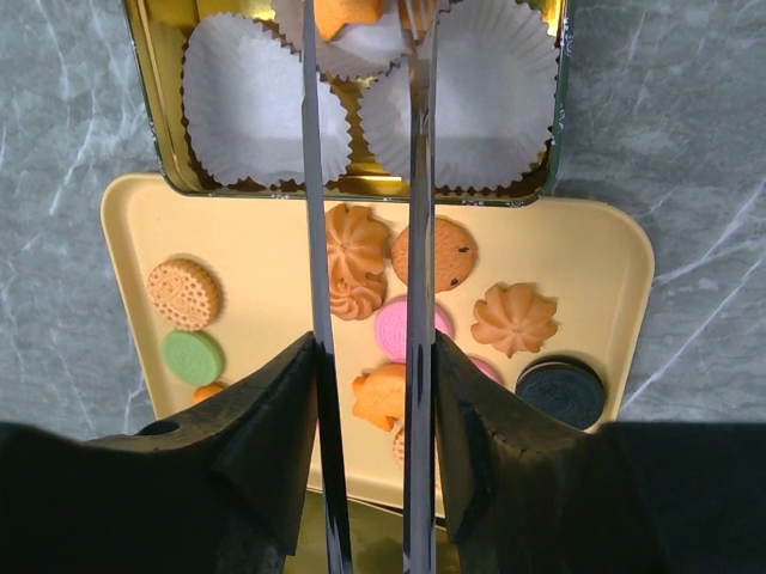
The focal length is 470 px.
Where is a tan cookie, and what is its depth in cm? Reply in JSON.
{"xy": [182, 289], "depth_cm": 29.1}
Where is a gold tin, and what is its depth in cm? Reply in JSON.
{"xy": [160, 24], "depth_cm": 20.2}
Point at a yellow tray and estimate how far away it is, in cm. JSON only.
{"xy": [587, 256], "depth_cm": 22.7}
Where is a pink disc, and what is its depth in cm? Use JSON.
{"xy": [391, 317], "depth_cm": 26.5}
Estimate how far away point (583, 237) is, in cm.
22.4
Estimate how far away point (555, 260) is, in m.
0.232
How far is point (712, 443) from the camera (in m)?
0.033
